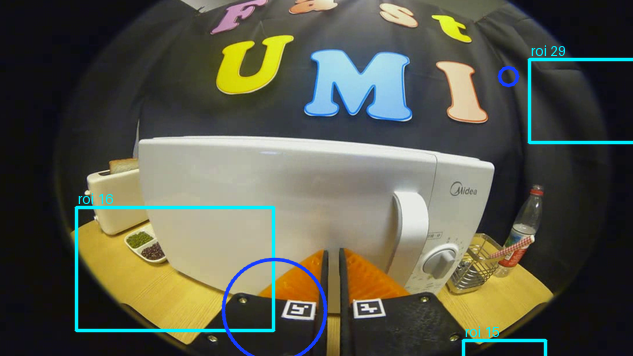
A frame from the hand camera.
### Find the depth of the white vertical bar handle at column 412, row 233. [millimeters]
90

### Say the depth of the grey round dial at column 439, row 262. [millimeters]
117

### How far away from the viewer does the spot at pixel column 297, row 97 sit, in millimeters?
505

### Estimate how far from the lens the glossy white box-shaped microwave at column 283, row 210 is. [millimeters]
126

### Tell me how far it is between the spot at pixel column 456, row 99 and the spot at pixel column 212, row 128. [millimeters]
781

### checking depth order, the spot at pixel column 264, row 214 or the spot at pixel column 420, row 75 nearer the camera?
spot at pixel column 264, row 214

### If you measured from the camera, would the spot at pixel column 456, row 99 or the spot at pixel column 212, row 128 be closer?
spot at pixel column 456, row 99

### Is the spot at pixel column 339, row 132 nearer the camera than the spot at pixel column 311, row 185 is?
No.

